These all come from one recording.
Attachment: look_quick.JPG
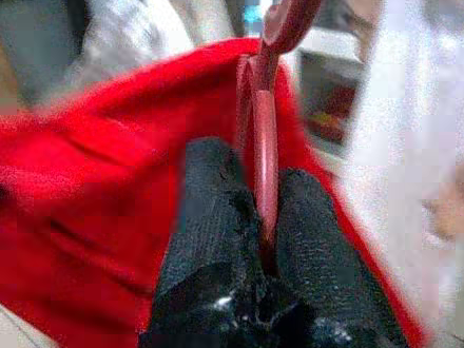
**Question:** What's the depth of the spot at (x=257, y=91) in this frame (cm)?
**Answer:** 9.1

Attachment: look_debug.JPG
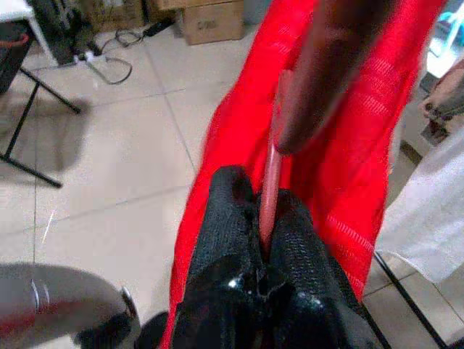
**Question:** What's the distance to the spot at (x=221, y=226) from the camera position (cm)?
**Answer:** 6.3

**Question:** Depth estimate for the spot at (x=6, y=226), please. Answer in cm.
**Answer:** 89.4

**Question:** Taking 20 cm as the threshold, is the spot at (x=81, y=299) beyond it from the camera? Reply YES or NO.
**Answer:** YES

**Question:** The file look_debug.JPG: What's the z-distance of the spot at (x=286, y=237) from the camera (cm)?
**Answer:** 6.4

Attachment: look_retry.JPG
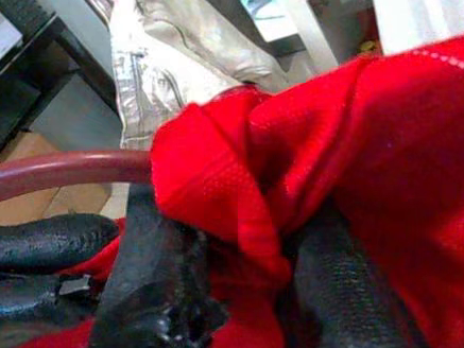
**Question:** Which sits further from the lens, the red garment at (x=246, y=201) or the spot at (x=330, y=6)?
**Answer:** spot at (x=330, y=6)

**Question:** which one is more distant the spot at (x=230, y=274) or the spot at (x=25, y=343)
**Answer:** spot at (x=25, y=343)

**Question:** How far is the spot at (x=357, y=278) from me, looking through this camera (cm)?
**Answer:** 6.1

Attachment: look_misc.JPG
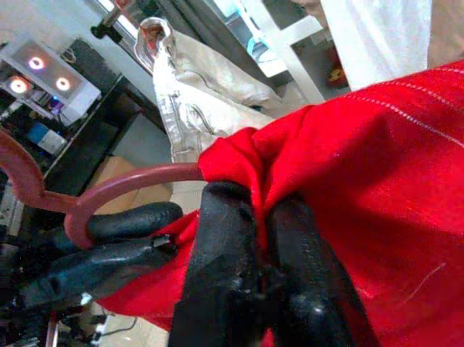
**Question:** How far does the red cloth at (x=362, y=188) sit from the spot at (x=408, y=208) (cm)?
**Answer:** 1.9

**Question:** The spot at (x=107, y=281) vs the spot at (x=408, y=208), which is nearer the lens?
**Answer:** spot at (x=408, y=208)

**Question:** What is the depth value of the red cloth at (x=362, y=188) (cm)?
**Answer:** 8.6

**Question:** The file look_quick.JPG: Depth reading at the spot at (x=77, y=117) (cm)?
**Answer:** 14.4

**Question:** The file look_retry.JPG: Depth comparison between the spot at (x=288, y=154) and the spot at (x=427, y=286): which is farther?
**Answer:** spot at (x=427, y=286)

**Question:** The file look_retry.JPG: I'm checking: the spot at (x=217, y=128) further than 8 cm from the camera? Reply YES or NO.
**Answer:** NO

